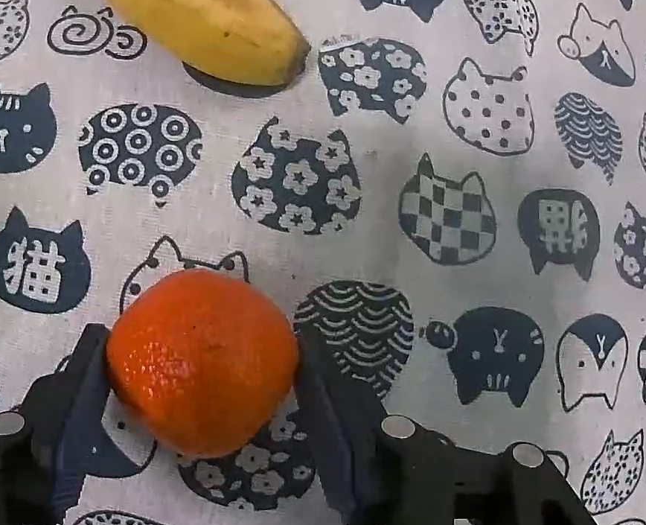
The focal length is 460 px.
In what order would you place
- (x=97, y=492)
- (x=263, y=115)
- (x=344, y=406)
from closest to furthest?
(x=344, y=406) → (x=97, y=492) → (x=263, y=115)

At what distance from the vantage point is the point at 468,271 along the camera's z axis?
151mm

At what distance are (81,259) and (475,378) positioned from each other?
0.443ft

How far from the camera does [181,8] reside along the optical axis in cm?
11.4

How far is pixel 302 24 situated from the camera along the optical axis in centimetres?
14.6

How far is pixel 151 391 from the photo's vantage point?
0.301ft

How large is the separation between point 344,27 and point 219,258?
93mm

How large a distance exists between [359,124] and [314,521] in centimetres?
12.8

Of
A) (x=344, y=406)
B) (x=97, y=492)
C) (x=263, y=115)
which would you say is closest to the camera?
(x=344, y=406)

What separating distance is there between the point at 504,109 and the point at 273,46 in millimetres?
90

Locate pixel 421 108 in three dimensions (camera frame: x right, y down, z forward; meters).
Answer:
(0.037, -0.052, 0.153)

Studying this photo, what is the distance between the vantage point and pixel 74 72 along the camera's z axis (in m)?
0.133

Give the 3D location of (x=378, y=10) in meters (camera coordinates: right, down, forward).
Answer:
(0.026, -0.091, 0.153)

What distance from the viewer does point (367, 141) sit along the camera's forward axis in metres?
0.150

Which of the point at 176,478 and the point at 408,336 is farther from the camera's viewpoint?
the point at 408,336

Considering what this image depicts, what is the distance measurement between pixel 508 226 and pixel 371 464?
10.8 cm

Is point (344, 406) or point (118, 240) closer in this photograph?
point (344, 406)

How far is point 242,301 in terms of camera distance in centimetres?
10.5

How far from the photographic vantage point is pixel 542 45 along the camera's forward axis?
0.533ft

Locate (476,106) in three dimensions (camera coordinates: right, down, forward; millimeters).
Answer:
(59, -55, 157)

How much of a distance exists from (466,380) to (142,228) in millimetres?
117

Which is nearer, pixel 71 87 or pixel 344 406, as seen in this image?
pixel 344 406

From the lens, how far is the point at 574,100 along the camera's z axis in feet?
0.536
